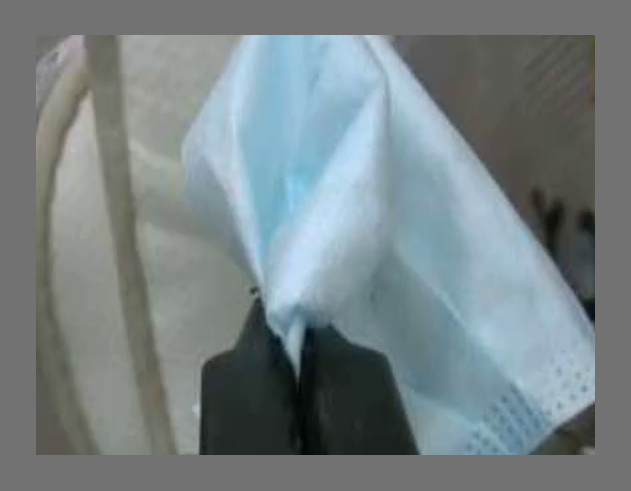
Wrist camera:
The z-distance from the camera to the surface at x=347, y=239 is 5.0 inches.
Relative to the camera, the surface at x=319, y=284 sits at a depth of 4.9 inches.
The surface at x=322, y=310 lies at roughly 5.0 inches from the camera.
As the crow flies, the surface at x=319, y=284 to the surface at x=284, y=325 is 0.4 inches.
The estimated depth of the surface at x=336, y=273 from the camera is 4.9 inches.
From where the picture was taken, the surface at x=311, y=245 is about 5.0 inches away.
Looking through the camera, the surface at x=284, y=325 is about 5.0 inches away.
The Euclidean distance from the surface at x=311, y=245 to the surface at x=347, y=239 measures 0.3 inches.
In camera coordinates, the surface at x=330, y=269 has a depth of 4.9 inches.
